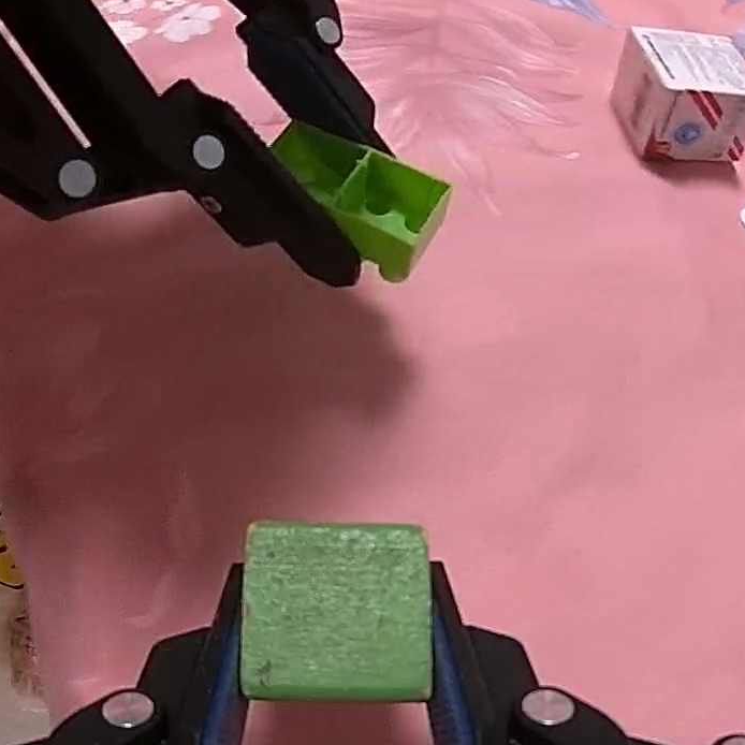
If a spotlight crossed the photo starting at the left edge, would it light the box at (x=690, y=98) before or after lighting the centre?
(A) after
(B) before
A
Which border of the frame, left or right, lies furthest from the box at (x=690, y=98)?
(A) right
(B) left
B
